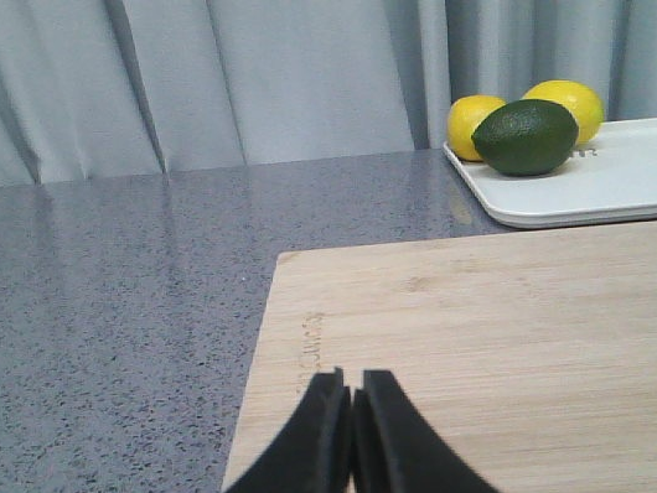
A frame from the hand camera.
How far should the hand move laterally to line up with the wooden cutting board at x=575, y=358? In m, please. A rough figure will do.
From here, 0.09m right.

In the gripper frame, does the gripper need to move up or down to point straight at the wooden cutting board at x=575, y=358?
Move the gripper down.

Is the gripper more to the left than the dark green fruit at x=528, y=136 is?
yes

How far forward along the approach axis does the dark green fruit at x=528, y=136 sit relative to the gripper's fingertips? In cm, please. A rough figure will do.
Something like 41cm.

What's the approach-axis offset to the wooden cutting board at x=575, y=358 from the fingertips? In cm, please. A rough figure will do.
About 12cm.

